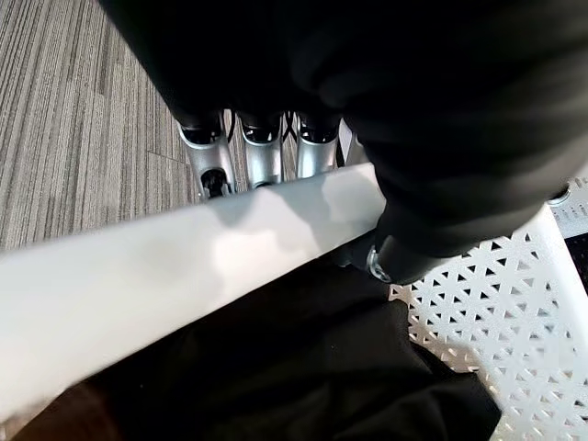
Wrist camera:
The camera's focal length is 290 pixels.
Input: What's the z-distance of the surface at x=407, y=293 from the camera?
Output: 228 mm
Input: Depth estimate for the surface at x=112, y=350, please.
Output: 78 mm
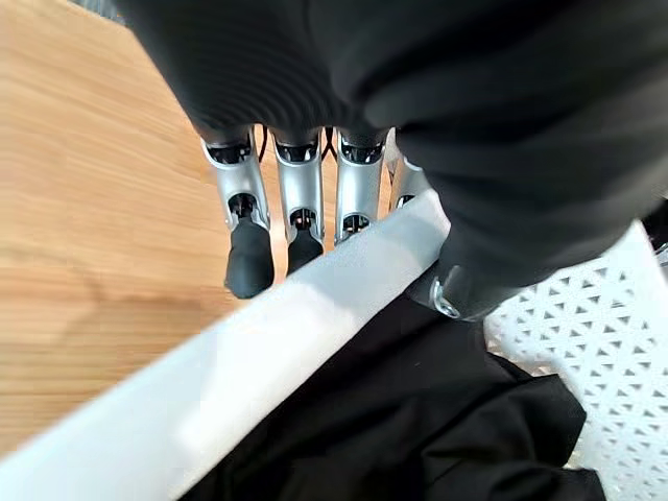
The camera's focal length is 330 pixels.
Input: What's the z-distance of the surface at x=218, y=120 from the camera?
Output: 83 mm
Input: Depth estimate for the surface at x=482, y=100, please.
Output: 47 mm
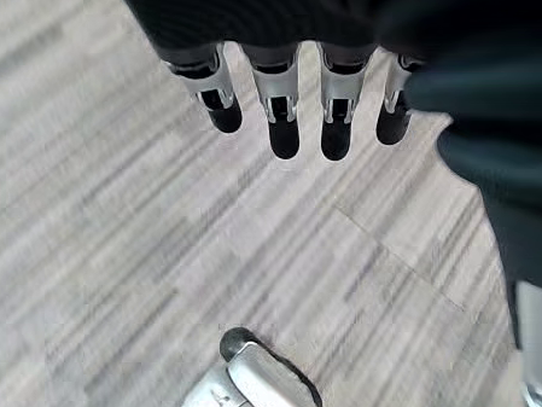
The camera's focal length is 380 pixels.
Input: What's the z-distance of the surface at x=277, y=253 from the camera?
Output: 609 mm
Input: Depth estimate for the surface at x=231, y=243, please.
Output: 606 mm
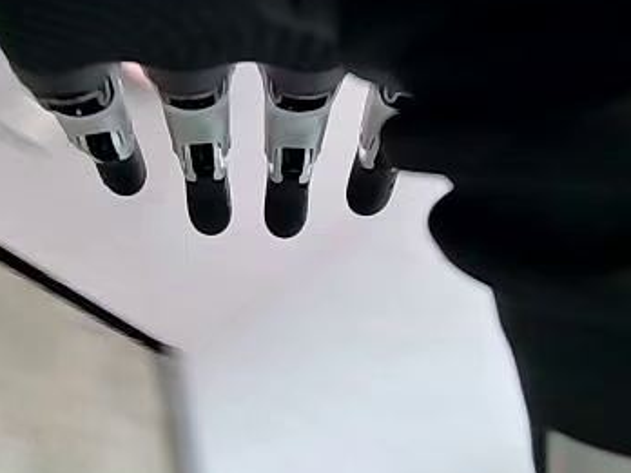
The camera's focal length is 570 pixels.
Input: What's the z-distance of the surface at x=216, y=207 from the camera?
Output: 194 mm
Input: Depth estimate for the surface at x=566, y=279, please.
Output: 69 mm
